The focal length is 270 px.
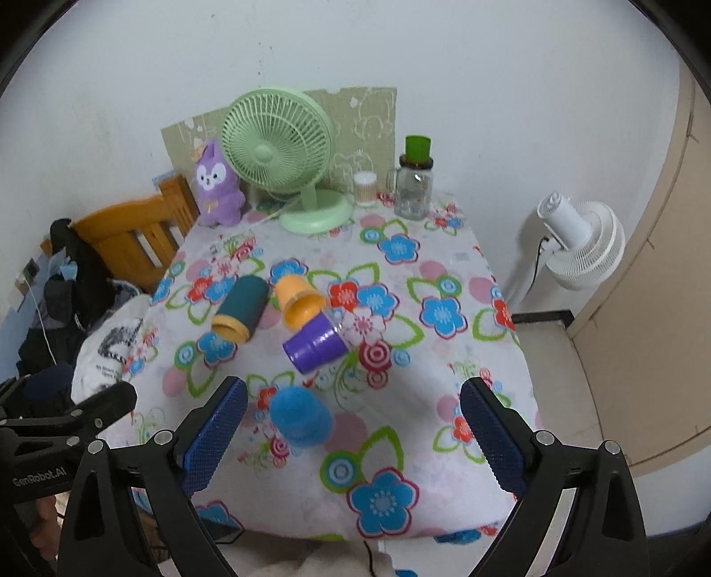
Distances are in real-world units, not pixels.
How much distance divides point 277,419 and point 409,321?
251 millimetres

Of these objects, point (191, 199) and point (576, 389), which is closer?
point (191, 199)

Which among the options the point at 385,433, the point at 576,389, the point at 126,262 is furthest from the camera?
the point at 576,389

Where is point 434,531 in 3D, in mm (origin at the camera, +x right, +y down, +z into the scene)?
(98, 273, 233)

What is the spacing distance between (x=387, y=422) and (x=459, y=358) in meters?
0.143

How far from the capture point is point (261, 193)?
672mm

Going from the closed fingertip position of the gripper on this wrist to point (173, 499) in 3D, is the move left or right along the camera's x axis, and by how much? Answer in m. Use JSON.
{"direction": "left", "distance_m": 0.045}

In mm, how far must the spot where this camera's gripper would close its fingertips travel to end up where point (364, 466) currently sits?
233

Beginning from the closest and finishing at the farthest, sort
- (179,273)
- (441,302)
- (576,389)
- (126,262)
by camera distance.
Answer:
(441,302) < (179,273) < (126,262) < (576,389)

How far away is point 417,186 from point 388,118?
0.629 ft

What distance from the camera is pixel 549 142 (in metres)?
0.509

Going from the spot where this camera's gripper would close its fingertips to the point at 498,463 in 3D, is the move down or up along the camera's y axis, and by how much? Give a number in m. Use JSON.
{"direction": "down", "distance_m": 0.018}

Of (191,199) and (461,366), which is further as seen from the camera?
(191,199)

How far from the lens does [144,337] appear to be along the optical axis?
1.390 feet

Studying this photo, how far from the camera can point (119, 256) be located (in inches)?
29.02

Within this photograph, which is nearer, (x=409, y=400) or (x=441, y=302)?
(x=409, y=400)

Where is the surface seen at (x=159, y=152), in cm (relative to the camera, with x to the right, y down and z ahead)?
(-53.0, -41.5, 52.0)

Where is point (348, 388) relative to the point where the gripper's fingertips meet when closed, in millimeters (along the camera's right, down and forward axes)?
(-8, 79, 232)

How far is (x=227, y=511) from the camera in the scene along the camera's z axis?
250mm

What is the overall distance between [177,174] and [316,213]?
1.383 ft

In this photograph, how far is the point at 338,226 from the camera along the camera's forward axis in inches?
23.09

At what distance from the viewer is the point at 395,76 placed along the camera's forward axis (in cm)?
43.9

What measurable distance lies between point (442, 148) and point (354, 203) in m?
0.268

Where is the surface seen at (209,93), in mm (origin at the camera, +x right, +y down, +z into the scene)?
(-336, -493, 432)

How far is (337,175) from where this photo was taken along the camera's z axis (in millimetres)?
645

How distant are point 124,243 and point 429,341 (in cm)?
101.1

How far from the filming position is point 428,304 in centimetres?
44.2
